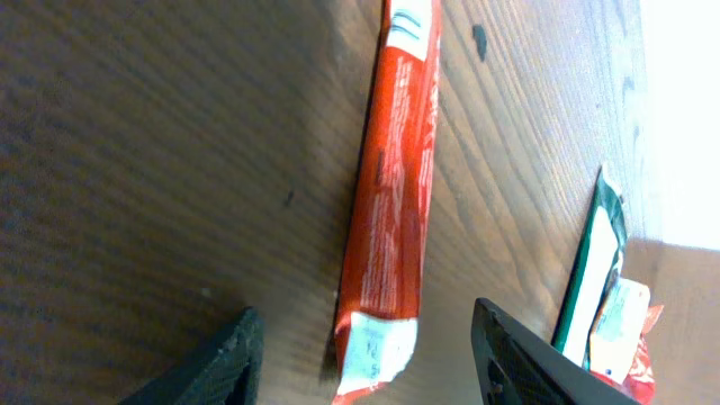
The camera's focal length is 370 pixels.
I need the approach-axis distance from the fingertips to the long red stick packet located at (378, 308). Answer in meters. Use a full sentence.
The long red stick packet located at (378, 308) lies ahead of the gripper tips, along the gripper axis, by 0.012 m.
